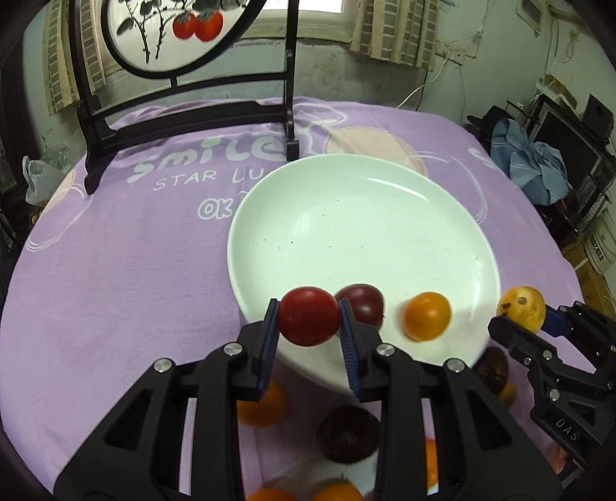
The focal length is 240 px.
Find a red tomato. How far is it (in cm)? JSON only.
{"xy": [308, 313], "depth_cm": 10.1}
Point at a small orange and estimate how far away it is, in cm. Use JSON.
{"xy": [428, 310], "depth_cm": 14.6}
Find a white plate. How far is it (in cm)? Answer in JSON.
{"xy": [326, 221], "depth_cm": 23.4}
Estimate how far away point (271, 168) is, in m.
0.281
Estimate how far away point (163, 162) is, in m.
0.285
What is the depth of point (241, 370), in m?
0.072
